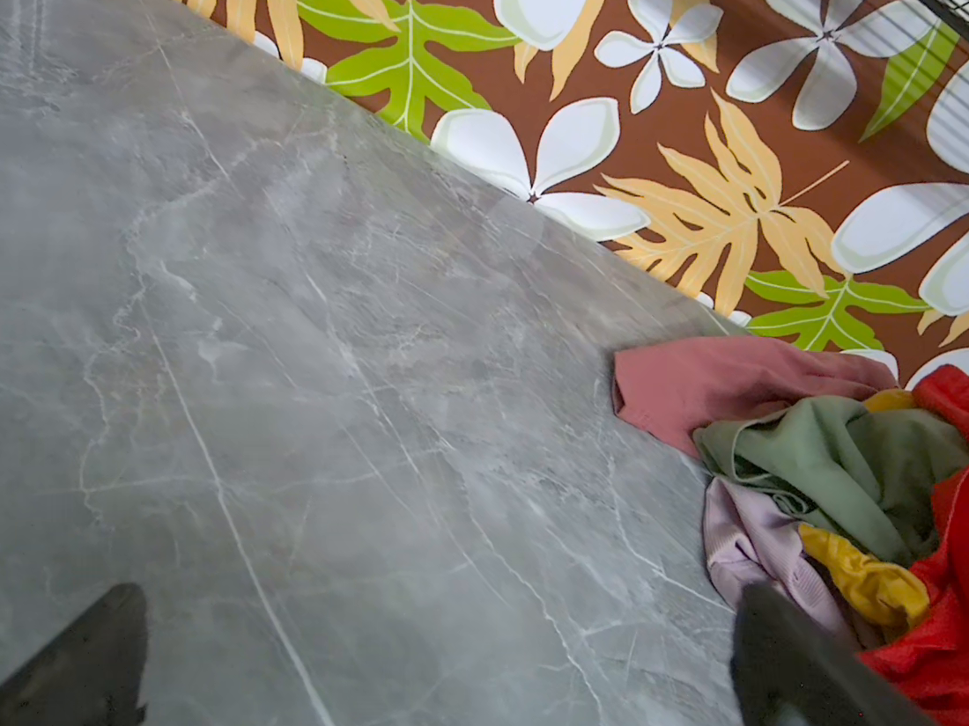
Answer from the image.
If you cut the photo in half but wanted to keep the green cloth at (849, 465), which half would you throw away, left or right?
left

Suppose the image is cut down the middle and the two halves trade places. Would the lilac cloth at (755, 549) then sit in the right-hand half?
no

